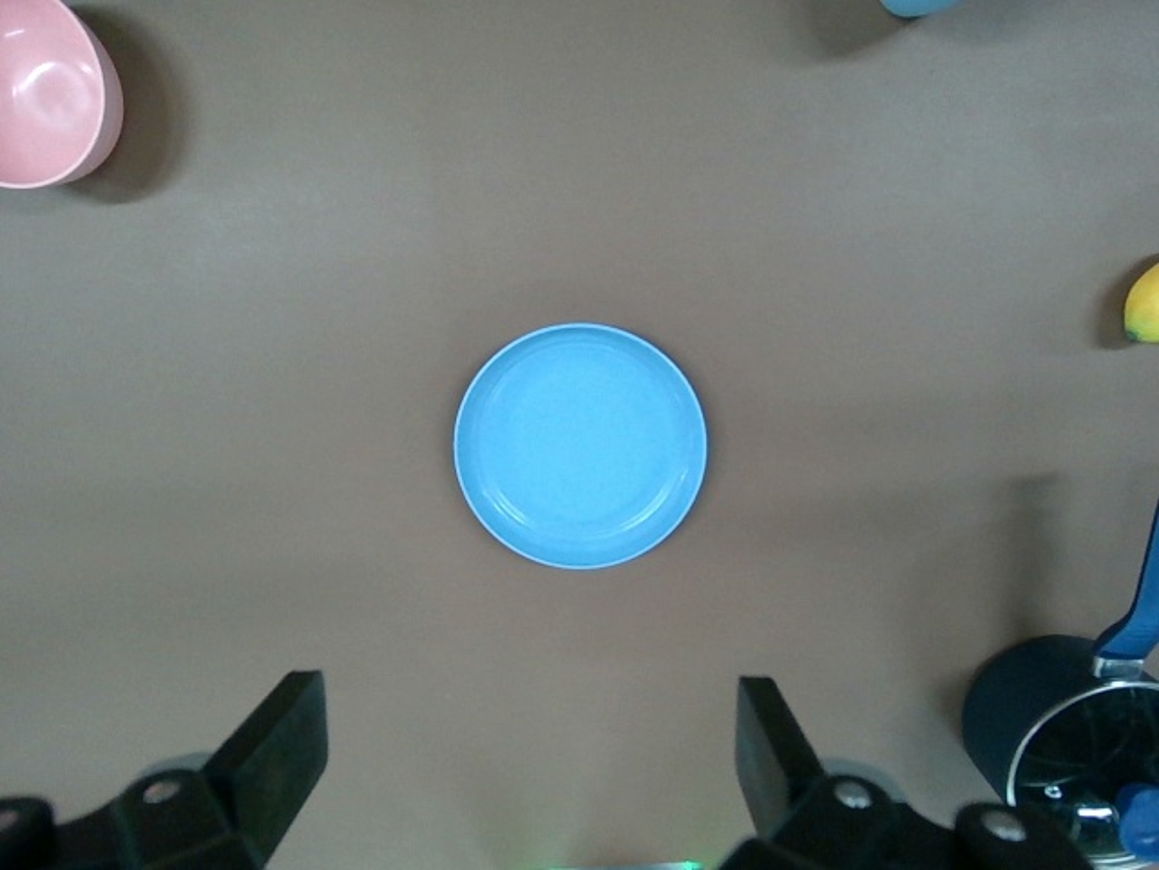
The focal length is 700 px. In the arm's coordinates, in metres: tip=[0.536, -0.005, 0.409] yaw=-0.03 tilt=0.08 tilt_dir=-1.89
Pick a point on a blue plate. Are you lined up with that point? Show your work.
Blue plate: at (582, 439)
Where the gripper would land: (577, 413)
Gap right in the picture ≈ 0.004 m
Gap up in the picture ≈ -0.021 m
Picture right, in the arm's axes = (cos(yaw), sin(yaw)) = (cos(-0.03), sin(-0.03)) = (1.000, -0.030)
Picture up, in the arm's axes = (-sin(yaw), cos(yaw)) = (0.030, 1.000)
Move = gap right × picture right + gap up × picture up = 0.004 × (1.000, -0.030) + (-0.021) × (0.030, 1.000) = (0.003, -0.021) m
New position = tip + move = (0.536, -0.005) + (0.003, -0.021) = (0.539, -0.026) m
Length of the move = √(0.003² + (-0.021)²) = 0.021 m
Lined up (within 0.02 m)? 0.021 ≥ 0.02, so no
